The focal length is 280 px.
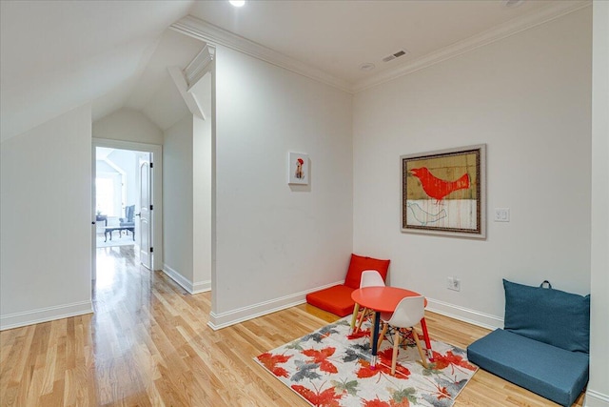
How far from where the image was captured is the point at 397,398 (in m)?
1.79

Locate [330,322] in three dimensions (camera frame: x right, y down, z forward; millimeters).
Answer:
(278, 1262, 2934)

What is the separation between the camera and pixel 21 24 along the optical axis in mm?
1161

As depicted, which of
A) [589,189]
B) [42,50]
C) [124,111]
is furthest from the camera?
[124,111]

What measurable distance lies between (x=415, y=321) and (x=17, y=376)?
2961mm

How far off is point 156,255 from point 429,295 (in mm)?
4574

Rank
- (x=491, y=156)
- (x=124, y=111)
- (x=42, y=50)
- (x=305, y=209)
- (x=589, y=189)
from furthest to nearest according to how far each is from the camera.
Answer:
1. (x=124, y=111)
2. (x=305, y=209)
3. (x=491, y=156)
4. (x=589, y=189)
5. (x=42, y=50)

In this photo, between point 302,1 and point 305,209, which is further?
point 305,209

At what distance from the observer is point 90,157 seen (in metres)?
3.26

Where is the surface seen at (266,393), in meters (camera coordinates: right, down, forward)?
(-0.25, 1.28, 1.86)

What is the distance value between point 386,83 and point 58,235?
436cm

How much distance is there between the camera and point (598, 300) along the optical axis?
1.64 meters

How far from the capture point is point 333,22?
2.61 meters

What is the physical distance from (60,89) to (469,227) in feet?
13.0

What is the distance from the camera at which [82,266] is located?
3.22 metres

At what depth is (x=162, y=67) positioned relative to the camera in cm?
327

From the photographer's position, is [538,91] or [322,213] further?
[322,213]

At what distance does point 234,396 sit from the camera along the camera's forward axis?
5.99ft

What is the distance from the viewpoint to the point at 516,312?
2432mm

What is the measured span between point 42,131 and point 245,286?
2.79m

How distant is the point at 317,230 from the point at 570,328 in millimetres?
2510

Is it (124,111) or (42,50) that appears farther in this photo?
(124,111)

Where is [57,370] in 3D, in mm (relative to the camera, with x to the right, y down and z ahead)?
(-1880, 1268, 2105)
